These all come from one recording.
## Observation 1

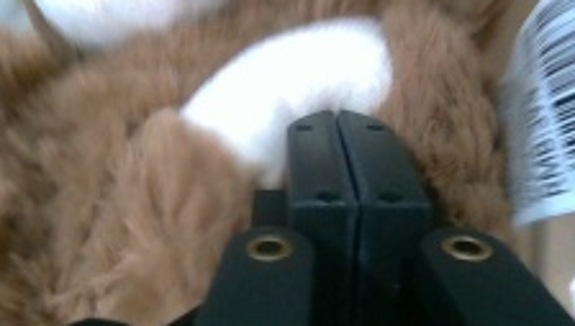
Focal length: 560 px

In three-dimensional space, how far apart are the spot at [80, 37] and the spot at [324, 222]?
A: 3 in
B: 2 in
A
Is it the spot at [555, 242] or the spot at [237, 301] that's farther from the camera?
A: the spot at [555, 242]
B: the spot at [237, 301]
A
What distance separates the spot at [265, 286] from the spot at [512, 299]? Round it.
1 in
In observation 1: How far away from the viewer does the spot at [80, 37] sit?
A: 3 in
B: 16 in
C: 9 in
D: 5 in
D
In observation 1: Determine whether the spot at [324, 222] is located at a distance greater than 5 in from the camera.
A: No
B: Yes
A
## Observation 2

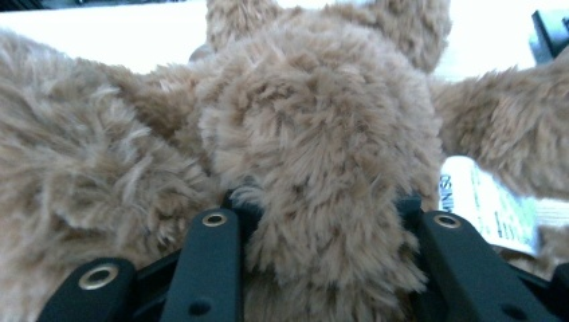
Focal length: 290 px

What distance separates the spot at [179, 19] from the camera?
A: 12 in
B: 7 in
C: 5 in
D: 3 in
A
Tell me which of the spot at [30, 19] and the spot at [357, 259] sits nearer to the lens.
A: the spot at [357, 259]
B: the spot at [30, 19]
A
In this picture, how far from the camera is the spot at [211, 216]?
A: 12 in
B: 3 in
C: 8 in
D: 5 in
B
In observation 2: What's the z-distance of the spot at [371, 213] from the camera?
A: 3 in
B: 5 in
A
